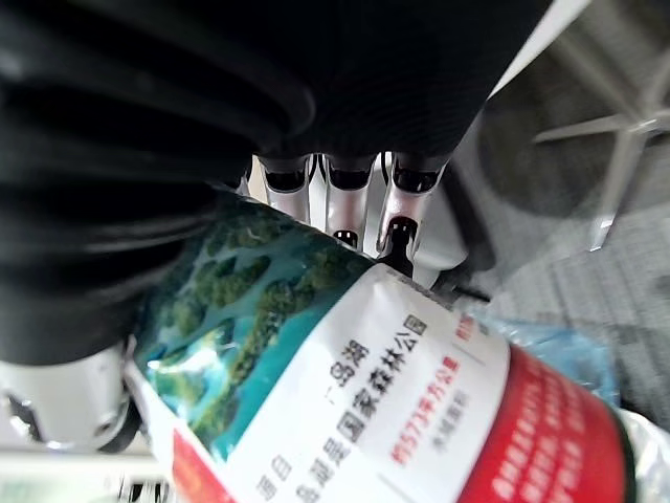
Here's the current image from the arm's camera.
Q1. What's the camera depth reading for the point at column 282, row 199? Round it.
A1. about 13 centimetres

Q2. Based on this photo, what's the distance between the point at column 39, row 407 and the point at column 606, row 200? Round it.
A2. about 81 centimetres

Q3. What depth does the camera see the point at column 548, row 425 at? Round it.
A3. about 6 centimetres

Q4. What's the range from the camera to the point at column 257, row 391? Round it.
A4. about 6 centimetres

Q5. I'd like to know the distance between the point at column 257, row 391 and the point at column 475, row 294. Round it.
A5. about 86 centimetres

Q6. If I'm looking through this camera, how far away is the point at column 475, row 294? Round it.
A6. about 82 centimetres

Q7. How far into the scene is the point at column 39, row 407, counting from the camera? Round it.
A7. about 6 centimetres

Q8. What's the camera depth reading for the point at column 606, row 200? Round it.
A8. about 59 centimetres

